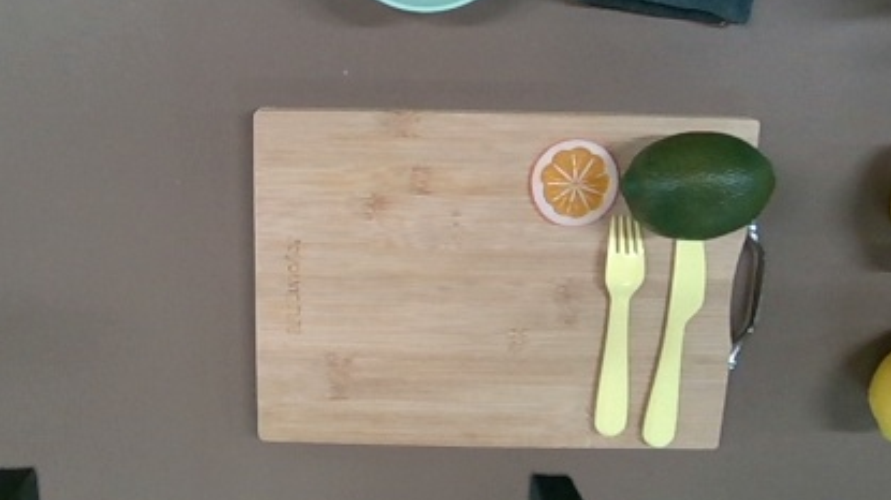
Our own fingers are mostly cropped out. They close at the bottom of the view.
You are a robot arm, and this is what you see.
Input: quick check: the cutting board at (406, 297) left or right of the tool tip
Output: right
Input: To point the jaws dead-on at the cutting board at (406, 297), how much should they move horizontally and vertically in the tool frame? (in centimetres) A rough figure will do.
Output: right: 6, down: 6
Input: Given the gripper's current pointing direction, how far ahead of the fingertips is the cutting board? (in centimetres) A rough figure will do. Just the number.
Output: 40
